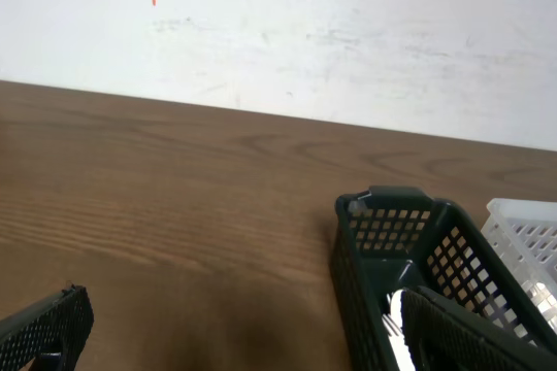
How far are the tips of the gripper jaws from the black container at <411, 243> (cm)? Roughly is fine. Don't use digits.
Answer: thirty-two centimetres
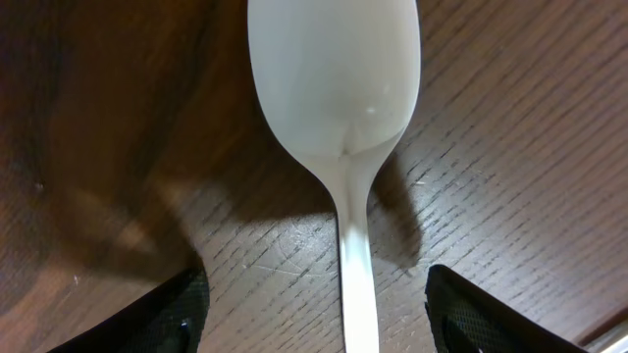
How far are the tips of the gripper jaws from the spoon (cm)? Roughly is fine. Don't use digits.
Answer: seven centimetres
